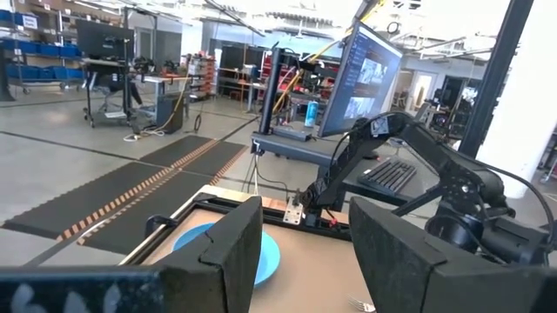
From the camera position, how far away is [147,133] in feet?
15.72

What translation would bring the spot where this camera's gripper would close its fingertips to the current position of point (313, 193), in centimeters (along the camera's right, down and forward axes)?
(8.7, 8.2, 73.2)

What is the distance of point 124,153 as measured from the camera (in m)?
3.87

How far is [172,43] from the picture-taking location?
20.610 feet

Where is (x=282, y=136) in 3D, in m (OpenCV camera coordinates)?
(0.007, -0.116, 1.443)

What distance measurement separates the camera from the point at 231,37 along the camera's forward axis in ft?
21.76

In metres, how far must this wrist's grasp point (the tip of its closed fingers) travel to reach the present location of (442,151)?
0.49

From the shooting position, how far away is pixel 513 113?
11.940 feet

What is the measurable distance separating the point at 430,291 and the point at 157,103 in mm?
5672

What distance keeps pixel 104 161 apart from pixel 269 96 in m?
3.07

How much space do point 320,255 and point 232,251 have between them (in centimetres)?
76.9

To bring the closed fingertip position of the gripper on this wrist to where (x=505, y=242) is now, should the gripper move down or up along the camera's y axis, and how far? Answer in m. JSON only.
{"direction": "down", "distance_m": 0.106}

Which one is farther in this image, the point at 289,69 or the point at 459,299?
the point at 289,69

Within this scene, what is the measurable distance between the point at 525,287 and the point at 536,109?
15.545 feet

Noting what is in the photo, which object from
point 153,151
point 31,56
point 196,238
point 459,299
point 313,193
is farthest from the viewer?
point 31,56

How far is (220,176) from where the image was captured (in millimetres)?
3605

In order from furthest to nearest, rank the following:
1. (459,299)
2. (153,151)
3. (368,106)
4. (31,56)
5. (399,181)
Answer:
(31,56), (153,151), (368,106), (399,181), (459,299)

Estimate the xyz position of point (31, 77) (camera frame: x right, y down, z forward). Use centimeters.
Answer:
(-505.0, -165.9, 566.1)

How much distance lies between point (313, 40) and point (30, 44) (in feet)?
19.15

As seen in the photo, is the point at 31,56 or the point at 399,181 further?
the point at 31,56

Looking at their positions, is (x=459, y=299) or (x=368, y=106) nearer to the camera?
(x=459, y=299)

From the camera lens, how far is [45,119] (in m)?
4.68

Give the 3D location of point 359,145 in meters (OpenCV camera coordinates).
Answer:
(0.185, -0.033, 0.671)

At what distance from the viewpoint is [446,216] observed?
19.12 inches

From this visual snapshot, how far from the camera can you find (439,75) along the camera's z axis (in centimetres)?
580.5

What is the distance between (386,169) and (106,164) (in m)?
3.34

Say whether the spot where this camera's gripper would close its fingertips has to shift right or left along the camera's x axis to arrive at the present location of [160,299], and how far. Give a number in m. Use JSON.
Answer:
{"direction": "left", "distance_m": 0.026}
